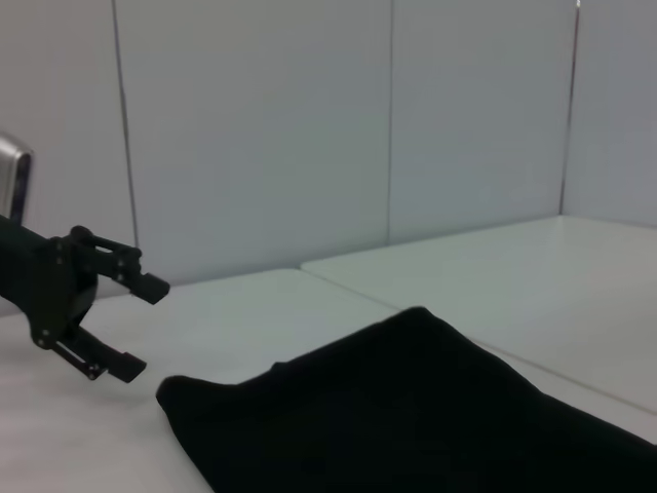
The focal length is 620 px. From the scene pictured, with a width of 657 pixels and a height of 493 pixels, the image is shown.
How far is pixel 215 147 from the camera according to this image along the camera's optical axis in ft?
2.593

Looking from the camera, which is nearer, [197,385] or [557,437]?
[557,437]

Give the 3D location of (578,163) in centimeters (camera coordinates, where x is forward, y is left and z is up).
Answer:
(113.2, -44.0, 15.1)

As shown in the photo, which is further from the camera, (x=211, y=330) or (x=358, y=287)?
(x=358, y=287)

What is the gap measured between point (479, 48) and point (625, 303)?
1.601 feet

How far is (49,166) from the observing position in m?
0.692

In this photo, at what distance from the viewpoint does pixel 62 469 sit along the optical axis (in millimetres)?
403

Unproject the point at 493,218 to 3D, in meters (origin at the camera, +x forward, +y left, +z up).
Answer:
(1.095, -0.278, 0.051)

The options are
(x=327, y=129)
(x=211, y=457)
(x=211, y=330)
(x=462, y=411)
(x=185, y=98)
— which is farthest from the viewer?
(x=327, y=129)

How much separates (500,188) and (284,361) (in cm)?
66.1

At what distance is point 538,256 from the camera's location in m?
0.899

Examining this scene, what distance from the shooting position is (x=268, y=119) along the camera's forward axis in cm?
82.2

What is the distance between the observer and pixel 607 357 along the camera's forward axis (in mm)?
543

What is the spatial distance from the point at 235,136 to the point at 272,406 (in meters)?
0.442

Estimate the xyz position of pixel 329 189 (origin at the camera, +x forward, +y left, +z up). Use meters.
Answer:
(0.899, 0.008, 0.084)

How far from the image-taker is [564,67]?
1.096 meters

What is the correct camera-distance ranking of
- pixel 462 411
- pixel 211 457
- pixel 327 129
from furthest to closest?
1. pixel 327 129
2. pixel 462 411
3. pixel 211 457

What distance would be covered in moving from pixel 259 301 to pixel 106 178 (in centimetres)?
22.8

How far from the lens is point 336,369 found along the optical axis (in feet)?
1.689

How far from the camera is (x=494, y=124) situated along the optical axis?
41.05 inches

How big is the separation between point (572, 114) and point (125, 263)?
3.045 ft

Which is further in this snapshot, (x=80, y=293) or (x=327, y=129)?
(x=327, y=129)

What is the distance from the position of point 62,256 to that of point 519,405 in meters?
0.342
